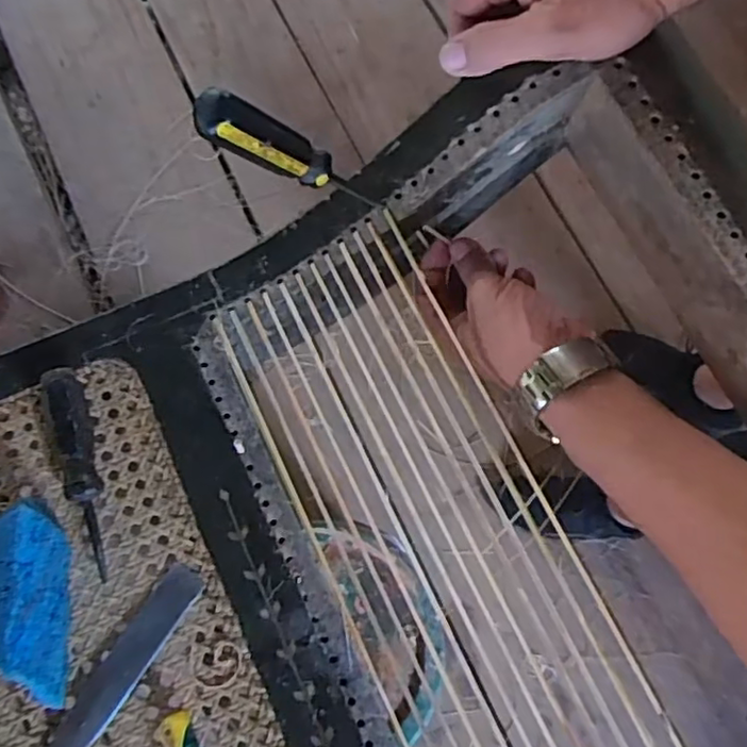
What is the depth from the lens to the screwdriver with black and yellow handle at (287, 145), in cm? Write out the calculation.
Opposite edges: (195, 99), (383, 207)
True span across the view: about 11.2 cm
Span in the image = sqrt((383 - 195)^2 + (207 - 99)^2) = 217 px
Focal length: about 670 px
Depth = focal length * true span / span in the image = 670 * 11.2 / 217 = 34.6 cm
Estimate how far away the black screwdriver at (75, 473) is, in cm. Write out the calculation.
Opposite edges: (58, 368), (102, 582)
True span across the view: about 13.3 cm
Span in the image = sqrt((102 - 58)^2 + (582 - 368)^2) = 218 px
Depth = focal length * true span / span in the image = 670 * 13.3 / 218 = 40.9 cm
